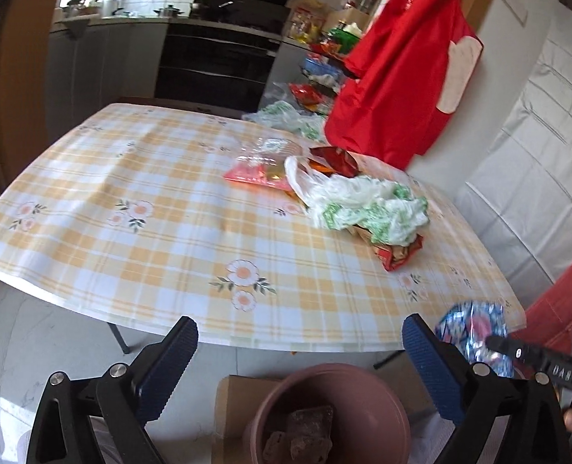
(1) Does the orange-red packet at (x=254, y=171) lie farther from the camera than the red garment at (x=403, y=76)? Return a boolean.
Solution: False
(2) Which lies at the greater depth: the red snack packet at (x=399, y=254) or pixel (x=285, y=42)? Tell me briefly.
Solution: Probably pixel (x=285, y=42).
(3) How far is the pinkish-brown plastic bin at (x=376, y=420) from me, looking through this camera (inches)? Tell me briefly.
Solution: Close to 13.6 inches.
